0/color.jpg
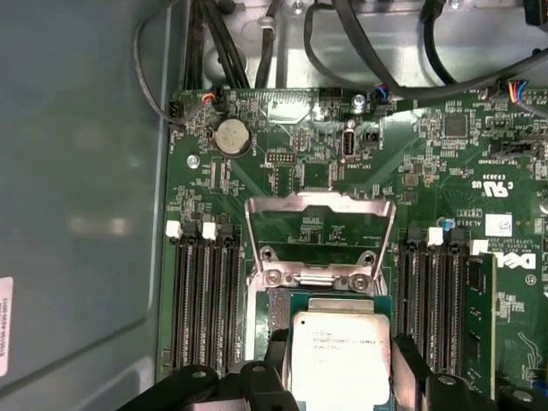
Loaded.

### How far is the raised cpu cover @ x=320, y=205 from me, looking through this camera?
It's 14.3 centimeters away.

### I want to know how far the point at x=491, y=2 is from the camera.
About 20.7 centimeters.

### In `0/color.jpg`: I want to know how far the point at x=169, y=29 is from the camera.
It's 21.0 centimeters away.

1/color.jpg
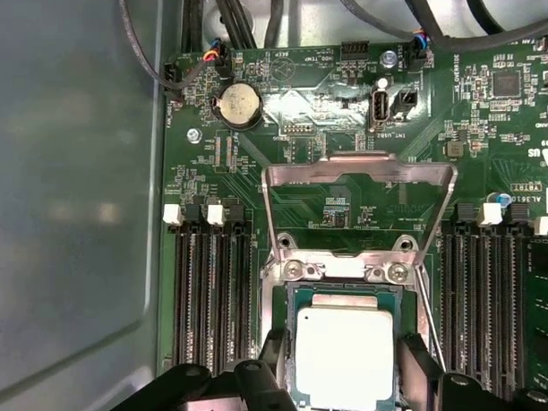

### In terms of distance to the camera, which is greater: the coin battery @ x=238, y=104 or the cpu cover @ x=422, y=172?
The coin battery is the farther one.

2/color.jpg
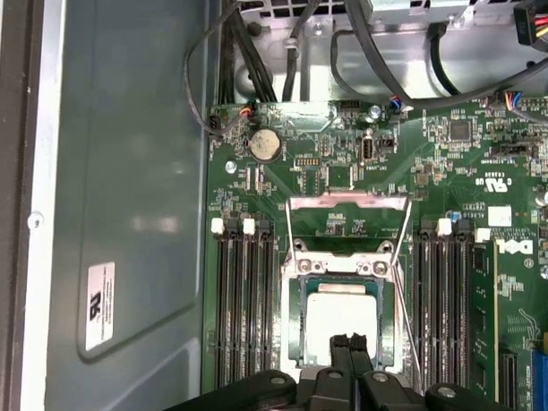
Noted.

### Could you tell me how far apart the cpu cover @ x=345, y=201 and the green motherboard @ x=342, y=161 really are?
roughly 6.5 centimeters

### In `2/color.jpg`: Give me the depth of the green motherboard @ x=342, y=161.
Its depth is about 23.0 centimeters.

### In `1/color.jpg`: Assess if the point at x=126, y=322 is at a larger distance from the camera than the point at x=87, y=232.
Yes

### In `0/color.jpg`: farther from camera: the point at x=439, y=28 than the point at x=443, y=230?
Yes

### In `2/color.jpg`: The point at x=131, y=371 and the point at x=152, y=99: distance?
About 12.4 centimeters apart.

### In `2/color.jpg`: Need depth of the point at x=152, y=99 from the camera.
It's 16.7 centimeters away.

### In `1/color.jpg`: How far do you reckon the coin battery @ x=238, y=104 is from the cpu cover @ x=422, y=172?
~9.5 centimeters

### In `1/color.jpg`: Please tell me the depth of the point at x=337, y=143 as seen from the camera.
16.8 centimeters, roughly.

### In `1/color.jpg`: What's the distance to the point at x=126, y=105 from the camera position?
The depth is 14.7 centimeters.

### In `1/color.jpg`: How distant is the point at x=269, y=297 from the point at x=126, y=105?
Looks like 10.6 centimeters.

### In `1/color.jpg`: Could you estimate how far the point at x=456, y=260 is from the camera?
15.6 centimeters.

